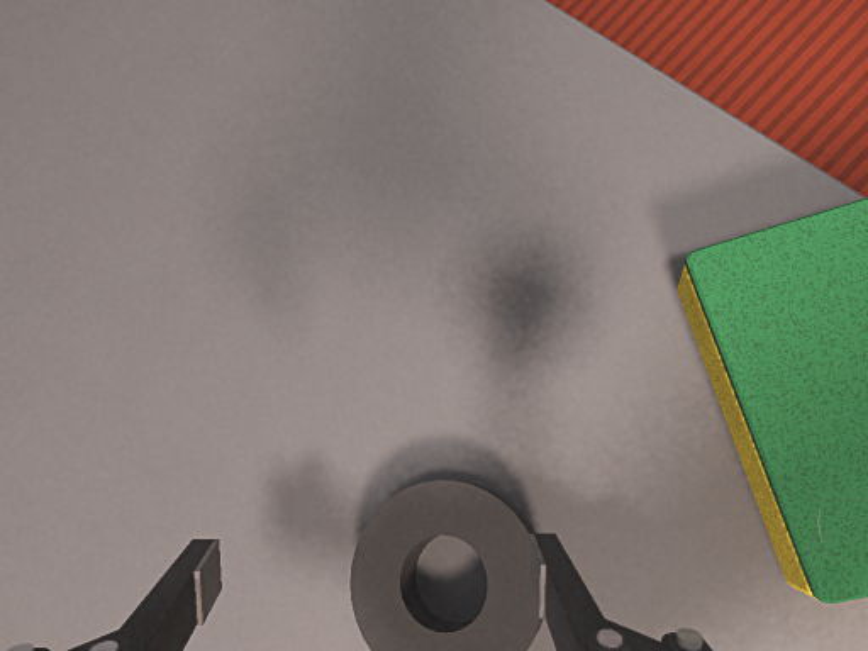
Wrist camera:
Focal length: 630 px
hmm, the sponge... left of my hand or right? right
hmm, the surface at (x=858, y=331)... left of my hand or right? right
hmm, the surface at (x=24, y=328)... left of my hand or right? left
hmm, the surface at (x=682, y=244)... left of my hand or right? right
